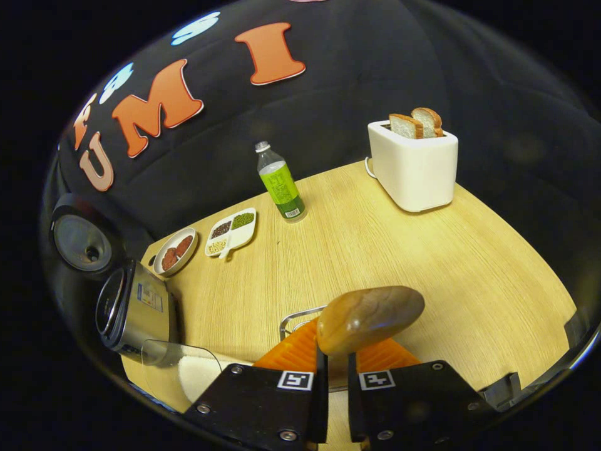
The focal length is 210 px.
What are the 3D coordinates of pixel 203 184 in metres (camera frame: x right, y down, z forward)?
(-0.354, -0.164, 0.645)

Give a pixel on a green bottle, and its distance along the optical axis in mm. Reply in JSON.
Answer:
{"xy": [280, 185], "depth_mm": 396}

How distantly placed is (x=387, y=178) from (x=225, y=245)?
40.5 centimetres

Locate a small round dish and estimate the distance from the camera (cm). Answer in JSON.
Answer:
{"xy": [174, 250], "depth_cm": 56.5}

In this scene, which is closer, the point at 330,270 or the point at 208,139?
the point at 330,270

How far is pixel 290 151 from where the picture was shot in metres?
0.600

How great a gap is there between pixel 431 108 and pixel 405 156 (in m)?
0.487

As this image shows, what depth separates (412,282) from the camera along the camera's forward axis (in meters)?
0.238

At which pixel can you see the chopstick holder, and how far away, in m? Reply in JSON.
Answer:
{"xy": [295, 316], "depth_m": 0.265}

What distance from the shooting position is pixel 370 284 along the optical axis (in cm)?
26.6

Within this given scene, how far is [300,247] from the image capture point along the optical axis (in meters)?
0.385

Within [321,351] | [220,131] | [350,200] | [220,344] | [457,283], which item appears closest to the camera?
[321,351]

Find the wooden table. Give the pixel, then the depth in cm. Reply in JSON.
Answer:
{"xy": [432, 262], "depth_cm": 24.6}

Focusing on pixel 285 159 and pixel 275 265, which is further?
pixel 285 159

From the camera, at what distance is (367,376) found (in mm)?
59

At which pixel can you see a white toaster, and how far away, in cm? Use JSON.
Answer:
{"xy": [414, 166], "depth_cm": 26.5}

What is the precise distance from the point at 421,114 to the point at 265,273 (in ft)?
1.476

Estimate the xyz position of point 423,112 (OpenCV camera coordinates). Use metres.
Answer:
(0.210, -0.239, 0.257)

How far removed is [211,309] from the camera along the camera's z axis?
0.342 metres

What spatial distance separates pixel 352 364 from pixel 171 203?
32.80 inches

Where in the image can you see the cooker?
(132, 307)

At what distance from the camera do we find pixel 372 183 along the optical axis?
18.42 inches

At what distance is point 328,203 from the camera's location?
463 mm
